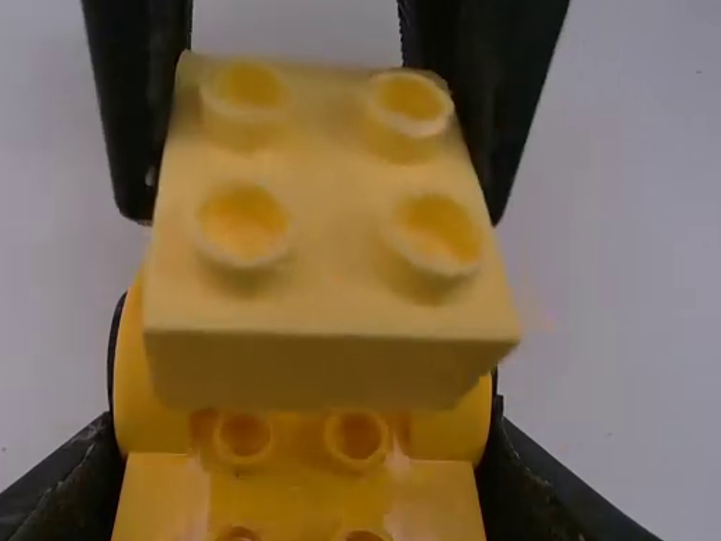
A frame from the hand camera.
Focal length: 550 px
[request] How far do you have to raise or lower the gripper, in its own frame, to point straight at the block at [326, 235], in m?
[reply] up by 0.051
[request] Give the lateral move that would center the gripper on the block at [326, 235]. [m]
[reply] right by 0.003
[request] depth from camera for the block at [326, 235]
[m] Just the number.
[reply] 0.052
